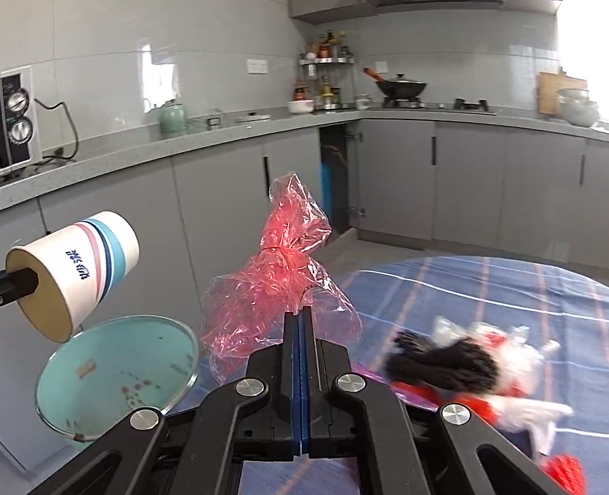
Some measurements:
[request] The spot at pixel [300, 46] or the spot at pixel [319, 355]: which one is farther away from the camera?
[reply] The spot at pixel [300, 46].
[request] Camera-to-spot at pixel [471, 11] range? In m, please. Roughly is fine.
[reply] About 1.6 meters.
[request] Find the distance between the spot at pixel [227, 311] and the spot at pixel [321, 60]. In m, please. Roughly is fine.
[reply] About 2.3 meters.
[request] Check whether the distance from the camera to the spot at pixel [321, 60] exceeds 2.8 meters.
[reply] No.
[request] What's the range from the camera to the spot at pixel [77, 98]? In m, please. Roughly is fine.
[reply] About 1.0 meters.
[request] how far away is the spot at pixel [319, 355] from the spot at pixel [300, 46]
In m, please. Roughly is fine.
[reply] About 2.5 meters.
